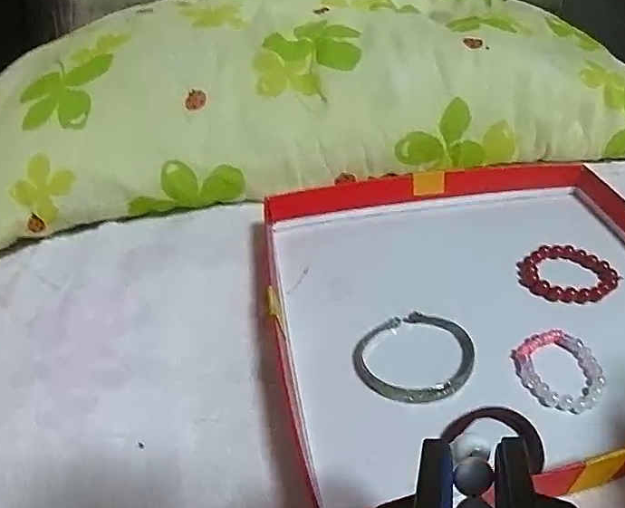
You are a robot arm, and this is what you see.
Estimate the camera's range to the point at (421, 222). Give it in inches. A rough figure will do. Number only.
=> 16
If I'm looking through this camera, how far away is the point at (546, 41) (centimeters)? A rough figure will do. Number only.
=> 54
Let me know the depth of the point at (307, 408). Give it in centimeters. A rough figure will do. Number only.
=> 27
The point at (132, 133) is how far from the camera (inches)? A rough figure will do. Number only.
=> 17
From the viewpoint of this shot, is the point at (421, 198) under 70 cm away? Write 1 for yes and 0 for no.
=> 1
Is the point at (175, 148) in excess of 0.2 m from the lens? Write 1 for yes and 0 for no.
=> 1
